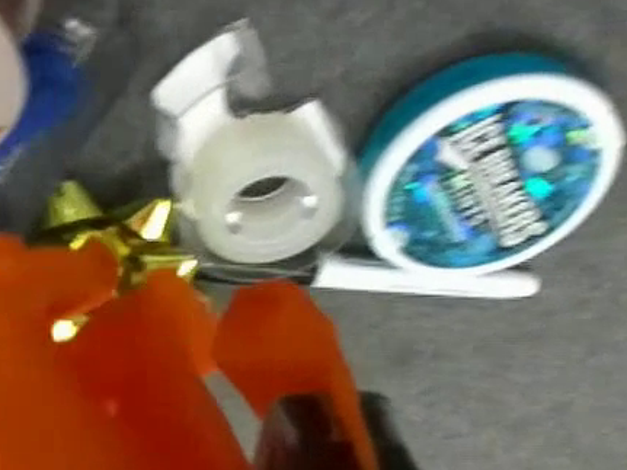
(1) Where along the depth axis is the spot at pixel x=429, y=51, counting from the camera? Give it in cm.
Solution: It's 32.7 cm away.
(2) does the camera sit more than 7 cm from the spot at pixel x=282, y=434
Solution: yes
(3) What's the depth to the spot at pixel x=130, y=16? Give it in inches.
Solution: I'd estimate 11.5 in.
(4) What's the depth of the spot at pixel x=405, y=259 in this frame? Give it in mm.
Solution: 354 mm.
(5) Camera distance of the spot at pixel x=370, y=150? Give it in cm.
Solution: 33.7 cm from the camera.
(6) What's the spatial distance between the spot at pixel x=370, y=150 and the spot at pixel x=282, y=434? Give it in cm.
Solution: Best guess: 18.9 cm.
